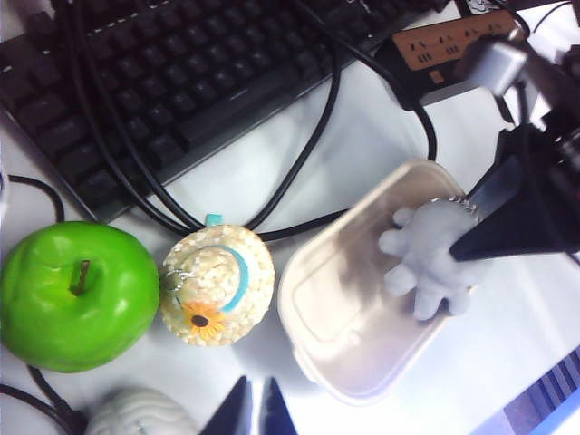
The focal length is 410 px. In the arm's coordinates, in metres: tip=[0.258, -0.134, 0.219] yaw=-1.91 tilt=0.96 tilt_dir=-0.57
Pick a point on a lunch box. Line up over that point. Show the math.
Lunch box: at (335, 300)
Where the gripper would land: (187, 392)
Error right in the image ≈ 0.102 m
Error up in the image ≈ 0.067 m
Image right, in the arm's axes = (cos(yaw), sin(yaw)) = (cos(-1.91), sin(-1.91)) = (-0.333, -0.943)
Image up, in the arm's axes = (-sin(yaw), cos(yaw)) = (0.943, -0.333)
Move = error right × image right + error up × image up = 0.102 × (-0.333, -0.943) + 0.067 × (0.943, -0.333) = (0.029, -0.118) m
New position = tip + move = (0.258, -0.134) + (0.029, -0.118) = (0.287, -0.252) m
Distance to move = √(0.029² + (-0.118)²) = 0.122 m
Lined up before moving (within 0.02 m)? 0.122 ≥ 0.02, so no
